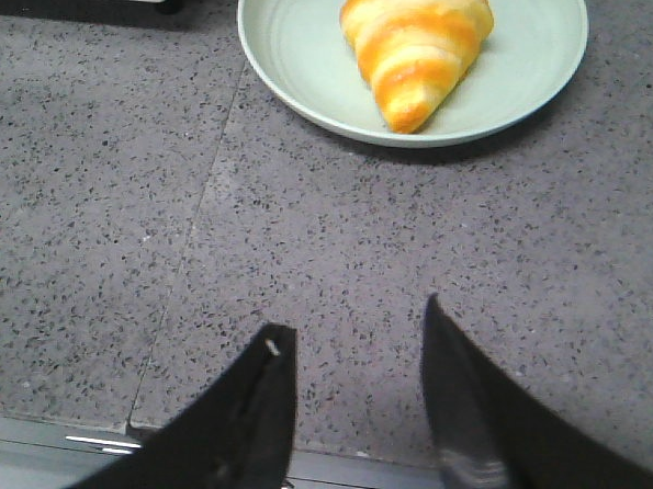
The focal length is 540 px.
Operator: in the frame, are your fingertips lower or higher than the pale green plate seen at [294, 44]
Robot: lower
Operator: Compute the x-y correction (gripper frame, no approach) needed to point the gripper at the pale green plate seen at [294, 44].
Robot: 0.036 meters to the left / 0.052 meters up
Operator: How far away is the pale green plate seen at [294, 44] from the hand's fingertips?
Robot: 0.251 meters
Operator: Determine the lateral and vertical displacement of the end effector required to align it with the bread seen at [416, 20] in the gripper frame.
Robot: 0.032 meters to the right / 0.066 meters up
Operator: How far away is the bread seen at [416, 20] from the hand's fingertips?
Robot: 0.210 meters
